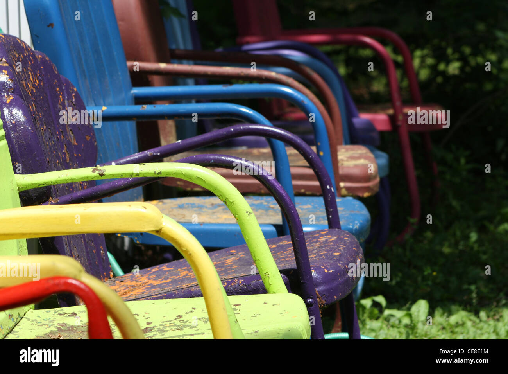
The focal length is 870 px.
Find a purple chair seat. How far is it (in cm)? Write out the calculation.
Location: (240, 270)
Opposite edges: (110, 286), (362, 257)
Size in the image = √((362 − 110)² + (286 − 257)²) = 254 px
True size ≈ 40.0 cm
Distance from the camera = focal length × true size / size in the image = 870 × 40.0 / 254 = 137.0 cm
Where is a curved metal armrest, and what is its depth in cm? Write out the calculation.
Location: (187, 175)
Opposite edges: (16, 175), (262, 232)
Size in the image = √((262 − 16)² + (232 − 175)²) = 253 px
True size ≈ 35.0 cm
Distance from the camera = focal length × true size / size in the image = 870 × 35.0 / 253 = 120.4 cm
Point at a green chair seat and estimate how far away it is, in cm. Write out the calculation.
Location: (178, 319)
Opposite edges: (10, 331), (308, 316)
Size in the image = √((308 − 10)² + (331 − 316)²) = 298 px
True size ≈ 41.4 cm
Distance from the camera = focal length × true size / size in the image = 870 × 41.4 / 298 = 120.9 cm
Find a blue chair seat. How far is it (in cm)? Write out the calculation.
Location: (264, 212)
Opposite edges: (124, 234), (368, 214)
Size in the image = √((368 − 124)² + (234 − 214)²) = 245 px
True size ≈ 45.9 cm
Distance from the camera = focal length × true size / size in the image = 870 × 45.9 / 245 = 163.0 cm
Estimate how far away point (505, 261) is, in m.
2.224
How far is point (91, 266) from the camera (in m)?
1.396
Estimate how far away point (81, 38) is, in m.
1.681
